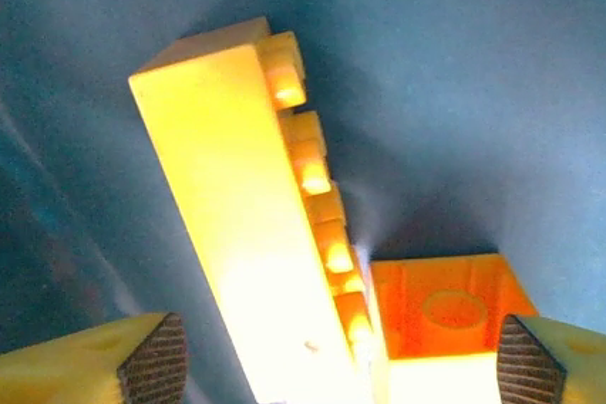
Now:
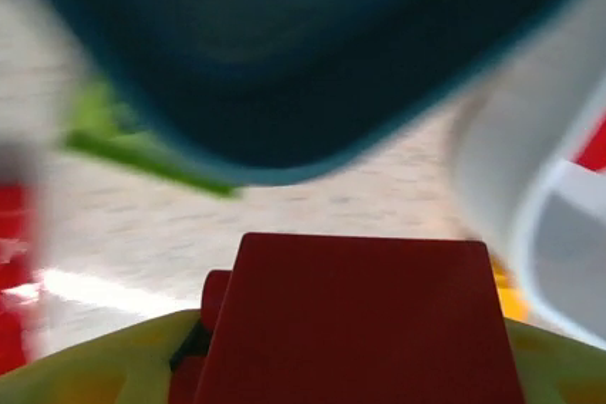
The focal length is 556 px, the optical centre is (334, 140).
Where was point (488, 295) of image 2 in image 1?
on the gripper
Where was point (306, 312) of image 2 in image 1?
moved
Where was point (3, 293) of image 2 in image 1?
out of view
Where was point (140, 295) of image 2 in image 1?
out of view
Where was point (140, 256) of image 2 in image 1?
out of view
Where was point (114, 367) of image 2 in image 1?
on the gripper
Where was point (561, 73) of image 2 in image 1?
out of view
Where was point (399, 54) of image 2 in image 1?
out of view
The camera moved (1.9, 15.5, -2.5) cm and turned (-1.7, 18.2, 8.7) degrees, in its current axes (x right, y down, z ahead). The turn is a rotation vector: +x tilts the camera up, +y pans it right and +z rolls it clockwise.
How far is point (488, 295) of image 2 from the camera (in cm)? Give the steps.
In image 1: it moves with the camera, so can't triangulate
Estimated depth ≈ 7.7 cm
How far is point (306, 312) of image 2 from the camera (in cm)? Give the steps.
In image 1: it moved, so can't triangulate
Estimated depth ≈ 7.4 cm
